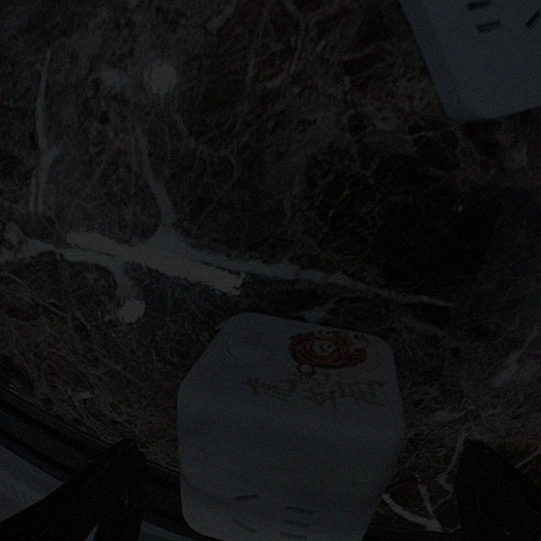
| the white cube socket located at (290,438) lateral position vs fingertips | left: 0.1 inches |
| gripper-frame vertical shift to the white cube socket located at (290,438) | up: 0.7 inches |
